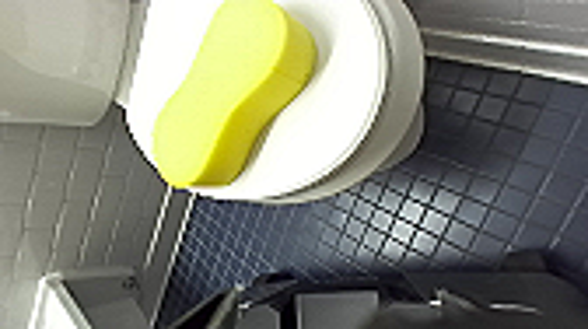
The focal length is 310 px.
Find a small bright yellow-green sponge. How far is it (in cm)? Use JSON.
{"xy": [250, 75], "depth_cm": 31.2}
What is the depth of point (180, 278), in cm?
118.1
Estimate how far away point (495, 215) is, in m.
0.60
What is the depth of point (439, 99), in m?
0.67
